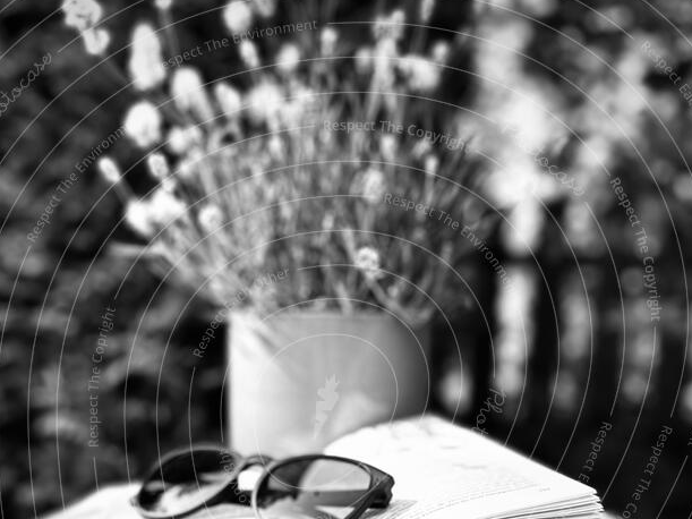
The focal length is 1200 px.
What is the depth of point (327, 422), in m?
0.750
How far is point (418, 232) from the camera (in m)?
0.737
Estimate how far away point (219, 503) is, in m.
0.683
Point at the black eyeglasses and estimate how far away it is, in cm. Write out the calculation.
Pixel: (274, 492)
Opposite edges: (143, 481), (390, 501)
Span in the image = sqrt((390 - 143)^2 + (501 - 481)^2) = 248 px
Physical span: about 13.9 cm
Distance = focal length * physical span / span in the image = 1200 * 13.9 / 248 = 67.3 cm
